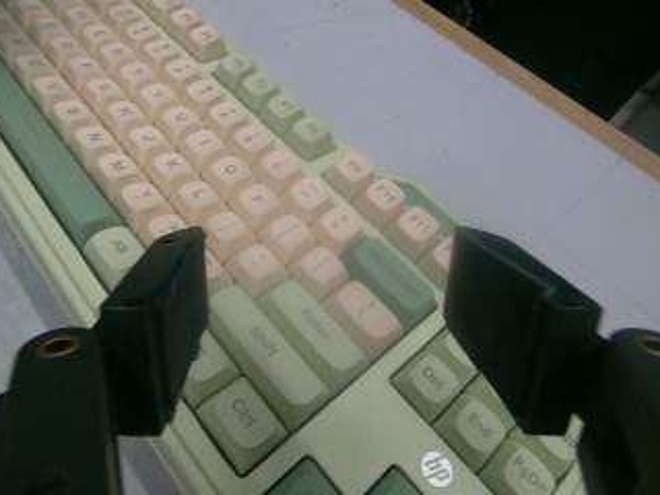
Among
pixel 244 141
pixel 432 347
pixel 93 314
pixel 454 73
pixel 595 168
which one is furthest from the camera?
pixel 454 73

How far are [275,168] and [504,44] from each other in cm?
180.8

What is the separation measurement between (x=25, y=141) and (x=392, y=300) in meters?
0.154

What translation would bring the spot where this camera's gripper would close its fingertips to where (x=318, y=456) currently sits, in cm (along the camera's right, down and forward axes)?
(-0.3, 5.5, 1.9)

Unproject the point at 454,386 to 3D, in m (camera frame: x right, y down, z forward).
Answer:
(0.041, 0.046, 0.151)

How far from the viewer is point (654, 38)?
4.469ft

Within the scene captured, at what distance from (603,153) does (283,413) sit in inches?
13.55

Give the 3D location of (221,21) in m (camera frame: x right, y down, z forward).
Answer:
(-0.081, -0.167, 0.325)

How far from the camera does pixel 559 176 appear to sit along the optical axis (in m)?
0.323

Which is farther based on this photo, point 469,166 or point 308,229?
point 469,166

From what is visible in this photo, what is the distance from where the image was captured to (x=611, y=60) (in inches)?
57.35

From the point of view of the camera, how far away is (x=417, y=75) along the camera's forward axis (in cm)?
35.9

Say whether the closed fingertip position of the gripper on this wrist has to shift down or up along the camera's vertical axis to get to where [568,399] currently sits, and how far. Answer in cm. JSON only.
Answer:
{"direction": "down", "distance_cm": 1.9}

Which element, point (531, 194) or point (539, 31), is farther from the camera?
point (539, 31)

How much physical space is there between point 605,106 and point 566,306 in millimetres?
1707

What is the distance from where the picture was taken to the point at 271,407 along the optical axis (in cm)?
13.5

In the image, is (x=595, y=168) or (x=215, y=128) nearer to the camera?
(x=215, y=128)

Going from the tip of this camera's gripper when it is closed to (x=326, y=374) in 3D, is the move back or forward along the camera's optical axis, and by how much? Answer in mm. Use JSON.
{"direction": "forward", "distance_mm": 31}

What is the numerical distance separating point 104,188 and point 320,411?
0.377ft

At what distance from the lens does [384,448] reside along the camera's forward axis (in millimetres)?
139

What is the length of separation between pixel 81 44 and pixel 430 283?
0.207 meters

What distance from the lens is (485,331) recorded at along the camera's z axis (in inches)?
3.61

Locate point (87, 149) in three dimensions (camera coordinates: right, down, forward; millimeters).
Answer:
(-96, -39, 170)

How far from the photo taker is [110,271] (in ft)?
0.468

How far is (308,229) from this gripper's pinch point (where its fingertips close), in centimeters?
6.5

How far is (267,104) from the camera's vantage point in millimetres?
212

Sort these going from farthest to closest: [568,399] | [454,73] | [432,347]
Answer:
1. [454,73]
2. [432,347]
3. [568,399]
